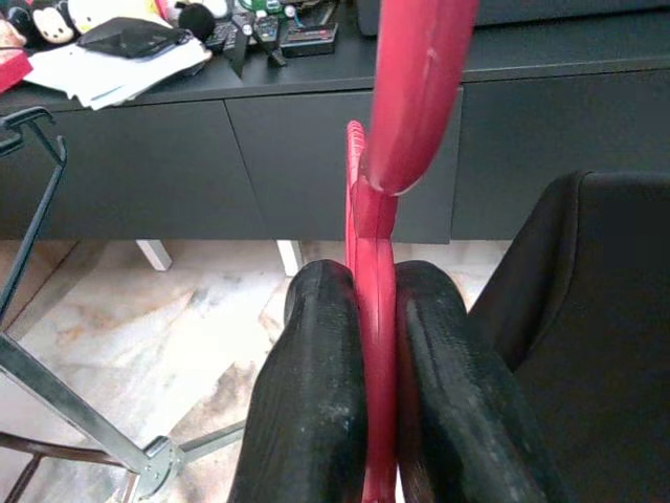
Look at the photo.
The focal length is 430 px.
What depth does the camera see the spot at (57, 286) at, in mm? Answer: Estimated at 1233 millimetres.
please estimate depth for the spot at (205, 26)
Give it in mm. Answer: Around 826 millimetres.
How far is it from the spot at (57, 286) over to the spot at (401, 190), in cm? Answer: The distance is about 143.8 centimetres.
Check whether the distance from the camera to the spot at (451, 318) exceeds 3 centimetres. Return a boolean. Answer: true
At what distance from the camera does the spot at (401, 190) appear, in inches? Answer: Somewhere near 2.7 inches.
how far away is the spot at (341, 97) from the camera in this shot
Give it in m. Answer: Roughly 0.667 metres.
